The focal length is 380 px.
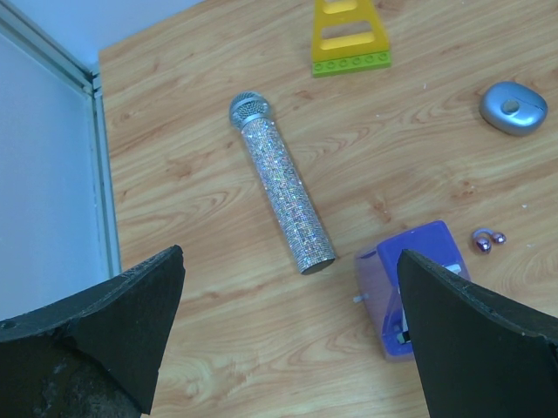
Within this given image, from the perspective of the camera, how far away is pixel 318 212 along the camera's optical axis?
1.393 feet

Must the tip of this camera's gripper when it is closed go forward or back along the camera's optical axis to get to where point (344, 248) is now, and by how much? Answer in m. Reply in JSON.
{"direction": "forward", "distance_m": 0.253}

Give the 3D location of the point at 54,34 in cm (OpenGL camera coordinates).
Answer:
(-34.2, 26.6, -58.5)

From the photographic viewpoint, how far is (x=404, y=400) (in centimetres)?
34.0

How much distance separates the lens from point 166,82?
558mm

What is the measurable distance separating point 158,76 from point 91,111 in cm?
14.6

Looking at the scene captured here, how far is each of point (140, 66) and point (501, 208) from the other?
53.2 centimetres

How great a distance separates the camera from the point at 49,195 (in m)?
0.496

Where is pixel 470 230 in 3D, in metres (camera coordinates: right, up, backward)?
(0.192, -0.022, -0.370)

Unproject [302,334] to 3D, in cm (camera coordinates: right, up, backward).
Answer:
(2.4, -13.0, -38.7)

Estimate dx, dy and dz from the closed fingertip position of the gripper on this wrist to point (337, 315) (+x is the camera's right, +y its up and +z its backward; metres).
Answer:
(0.056, -0.091, -0.234)

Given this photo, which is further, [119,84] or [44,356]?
[119,84]

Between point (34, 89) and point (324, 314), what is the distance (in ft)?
1.667

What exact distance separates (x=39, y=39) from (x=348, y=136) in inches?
18.92

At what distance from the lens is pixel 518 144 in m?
0.382

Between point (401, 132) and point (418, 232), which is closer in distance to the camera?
point (418, 232)

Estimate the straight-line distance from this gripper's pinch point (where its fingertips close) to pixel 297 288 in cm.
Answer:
26.4

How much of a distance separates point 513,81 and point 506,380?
432mm

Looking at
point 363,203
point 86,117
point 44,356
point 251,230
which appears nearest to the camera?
point 44,356

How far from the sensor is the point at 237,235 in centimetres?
44.6

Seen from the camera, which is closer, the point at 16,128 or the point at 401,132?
the point at 401,132

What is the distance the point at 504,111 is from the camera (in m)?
0.371

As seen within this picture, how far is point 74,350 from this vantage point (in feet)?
0.248

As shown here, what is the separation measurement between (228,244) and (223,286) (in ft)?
0.160

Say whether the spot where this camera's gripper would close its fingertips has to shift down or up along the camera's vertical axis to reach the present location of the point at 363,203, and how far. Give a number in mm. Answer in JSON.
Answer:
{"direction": "up", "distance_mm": 25}

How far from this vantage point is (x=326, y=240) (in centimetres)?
39.0

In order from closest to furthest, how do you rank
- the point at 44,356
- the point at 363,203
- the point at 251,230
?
1. the point at 44,356
2. the point at 363,203
3. the point at 251,230
